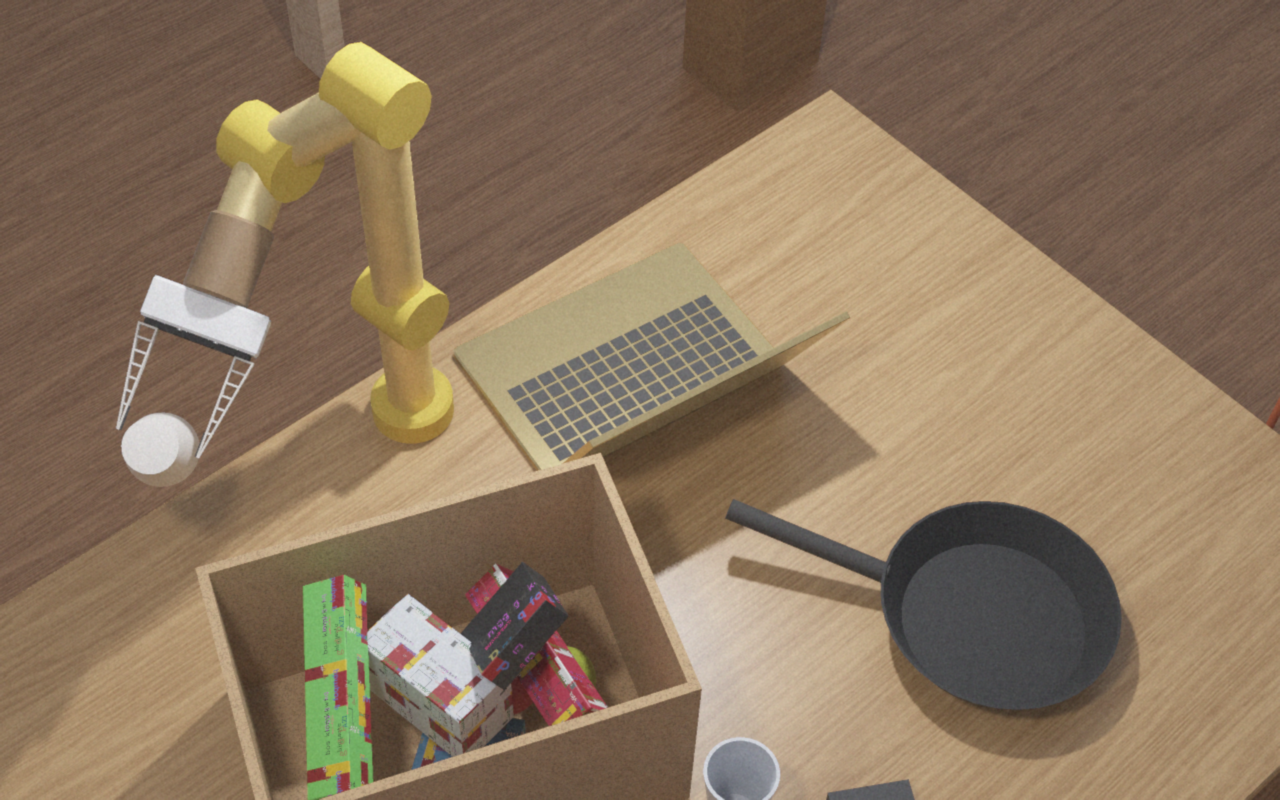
### Next, the distance between the pan at column 984, row 599 and the cup at column 160, row 449. Measure in meters.
0.83

### Based on this photo, what's the distance between the laptop at column 621, row 358 and the box at column 434, row 679? Measure in meters.
0.54

### Would you say the cup at column 160, row 449 lies more than 3.2 m from where the camera is?
no

### Need the closer of the pan at column 984, row 599 and the box at column 434, row 679 to the camera.
box

